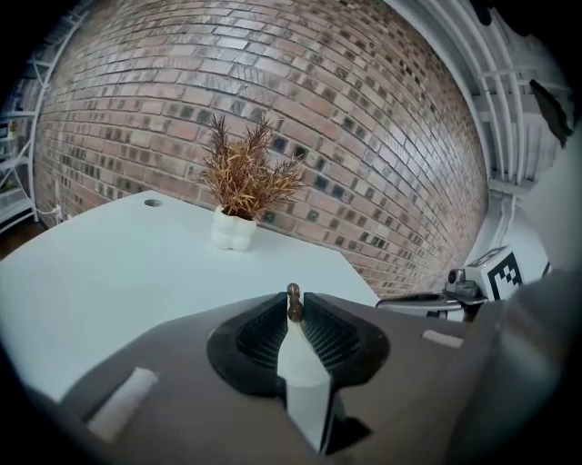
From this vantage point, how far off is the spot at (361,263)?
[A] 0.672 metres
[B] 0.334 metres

[A] 0.672 metres

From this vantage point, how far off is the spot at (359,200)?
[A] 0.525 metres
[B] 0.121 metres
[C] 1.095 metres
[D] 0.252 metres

[A] 0.525 metres

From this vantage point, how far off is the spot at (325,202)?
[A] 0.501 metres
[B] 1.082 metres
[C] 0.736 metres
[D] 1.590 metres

[A] 0.501 metres

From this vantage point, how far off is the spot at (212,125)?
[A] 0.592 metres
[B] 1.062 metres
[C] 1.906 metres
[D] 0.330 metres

[D] 0.330 metres

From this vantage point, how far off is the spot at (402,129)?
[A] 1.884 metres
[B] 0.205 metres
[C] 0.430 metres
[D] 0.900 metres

[C] 0.430 metres

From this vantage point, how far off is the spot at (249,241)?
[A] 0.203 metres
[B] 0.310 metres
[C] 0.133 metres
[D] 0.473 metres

[B] 0.310 metres

